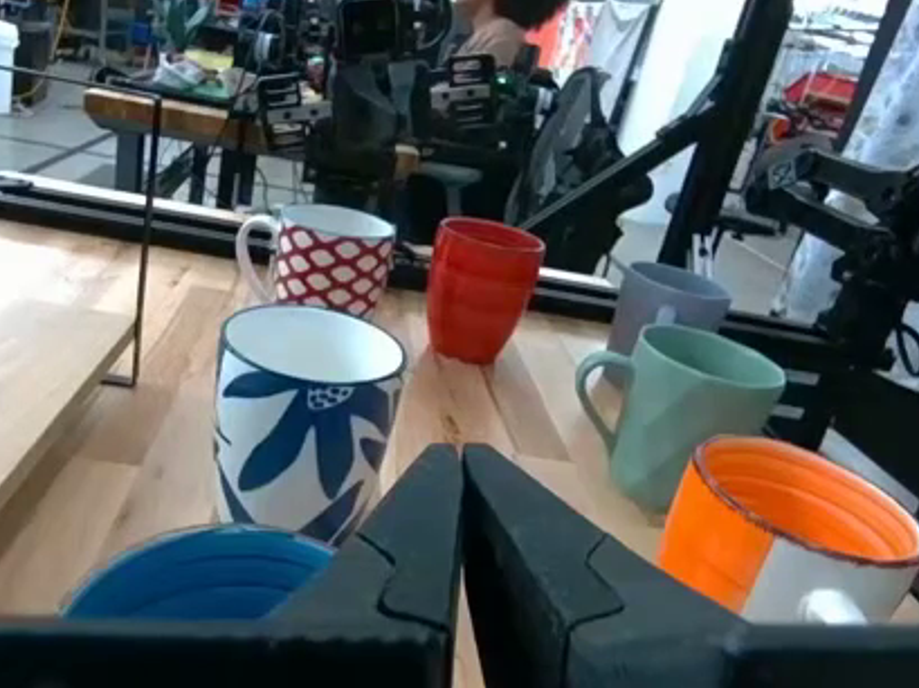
> If the photo were flipped horizontally, which side would the white handle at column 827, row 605 be on, left or right?
left
> To decrease the gap between the white handle and the leaf-patterned mug at column 338, row 403 by moving only the white handle, do I sweep it right or left in the image?
left
> If a bug swapped left and right in a detector, which object would it wrongly call the left one, the leaf-patterned mug at column 338, row 403 or the orange mug at column 792, row 542?
the orange mug
